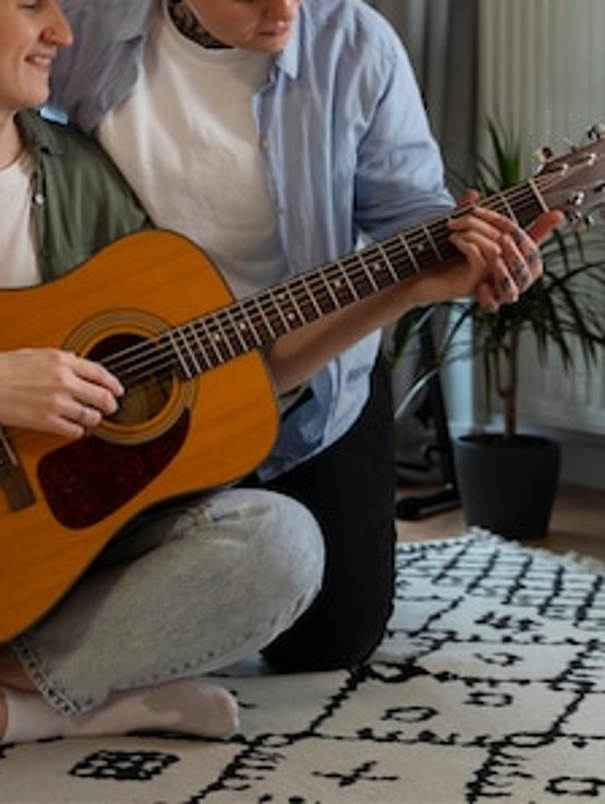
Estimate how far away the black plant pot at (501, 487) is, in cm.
305.1
